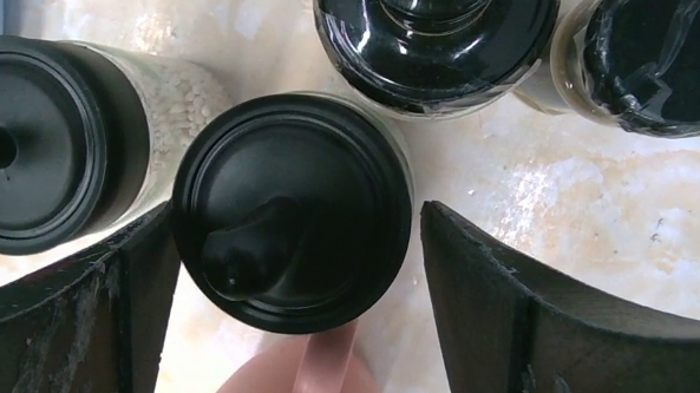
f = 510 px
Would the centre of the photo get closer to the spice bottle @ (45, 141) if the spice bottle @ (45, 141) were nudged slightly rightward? Yes
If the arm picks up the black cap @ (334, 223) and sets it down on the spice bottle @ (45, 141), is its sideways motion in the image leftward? Yes
